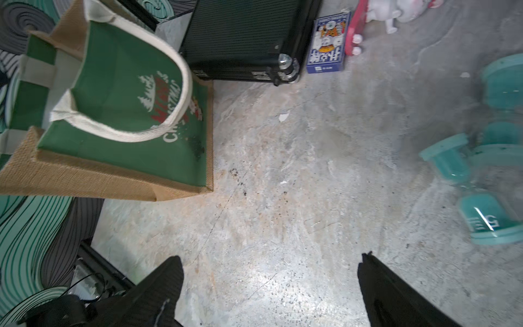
After a 40 centimeters push forward along its pointing axis, is the end effector still shy of the canvas bag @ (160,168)? Return a boolean. false
Distance from the jaw tips to the black case @ (246,41) along the approach axis? Tell me briefly. 33.5 centimeters from the fingertips.
Up or down, in the image from the gripper's camera, to point the fingers at the black case @ (246,41)? Answer in a sentence. The gripper should go up.
How far sideways must you move the gripper to be aligned with the canvas bag? Tell me briefly. 17.4 centimeters left, more or less.
